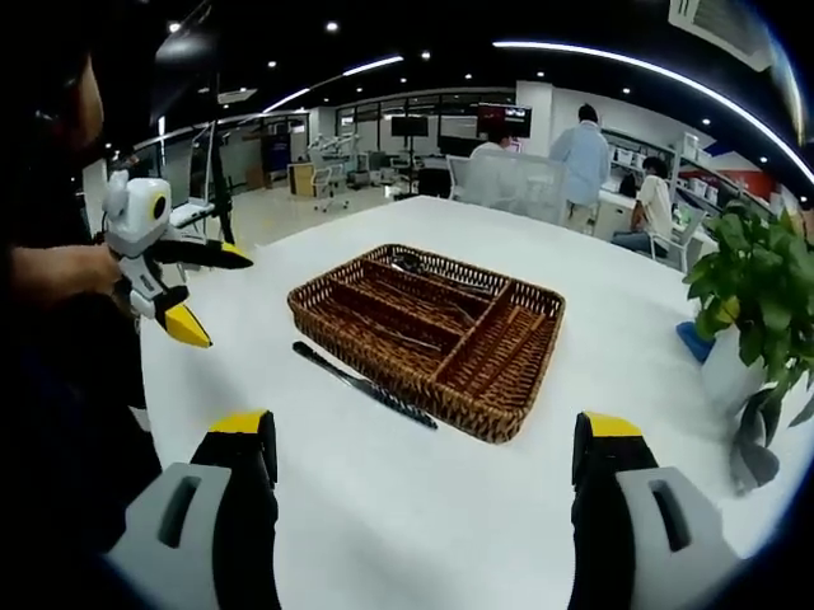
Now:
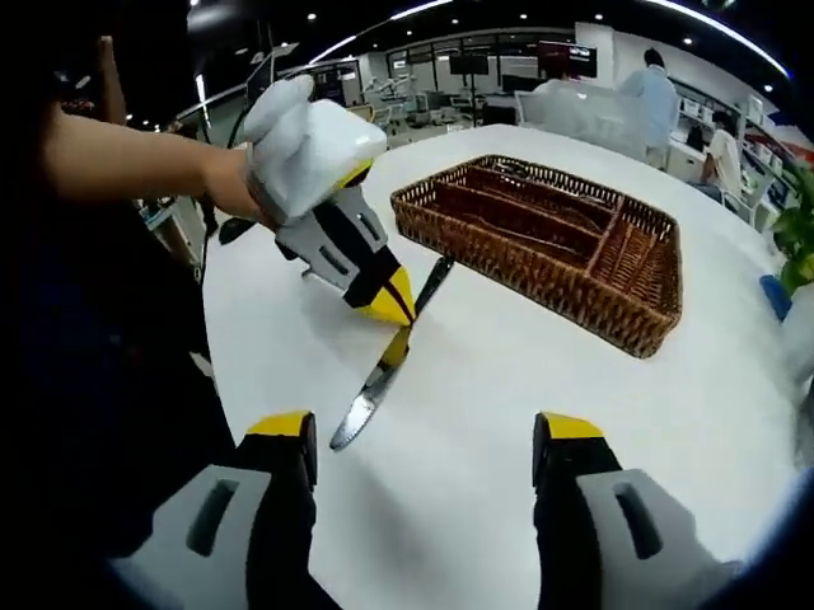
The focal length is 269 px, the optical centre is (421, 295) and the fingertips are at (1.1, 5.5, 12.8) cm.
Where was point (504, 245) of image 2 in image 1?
[366, 351]
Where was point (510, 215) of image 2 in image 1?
[389, 313]
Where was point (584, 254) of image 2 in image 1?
[445, 352]
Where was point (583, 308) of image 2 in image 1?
[434, 403]
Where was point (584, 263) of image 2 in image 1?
[436, 365]
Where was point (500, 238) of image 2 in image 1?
[363, 345]
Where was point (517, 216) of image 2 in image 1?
[394, 315]
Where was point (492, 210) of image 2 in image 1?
[375, 308]
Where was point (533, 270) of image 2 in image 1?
[390, 372]
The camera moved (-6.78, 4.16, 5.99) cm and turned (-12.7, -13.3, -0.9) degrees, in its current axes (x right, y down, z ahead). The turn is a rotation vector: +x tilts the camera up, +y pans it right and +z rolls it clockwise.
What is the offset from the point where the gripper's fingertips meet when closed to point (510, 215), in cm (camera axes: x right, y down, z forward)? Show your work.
Same point in image 1: (389, 313)
Lens distortion: too large to triangulate
Estimated depth ≈ 30.2 cm
Right of the camera ≈ 10.7 cm
Down from the camera ≈ -9.7 cm
From the fingertips = (right, down, depth) − fingertips = (10.7, -9.7, 30.2) − (1.1, 5.5, 12.8) = (9.6, -15.2, 17.4) cm
Would the fingertips close on that exact spot? no
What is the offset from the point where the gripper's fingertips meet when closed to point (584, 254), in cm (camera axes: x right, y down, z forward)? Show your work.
Same point in image 1: (445, 352)
Lens distortion: too large to triangulate
Estimated depth ≈ 25.2 cm
Right of the camera ≈ 17.7 cm
Down from the camera ≈ -4.4 cm
From the fingertips = (right, down, depth) − fingertips = (17.7, -4.4, 25.2) − (1.1, 5.5, 12.8) = (16.6, -9.9, 12.4) cm
Would the fingertips close on that exact spot? no
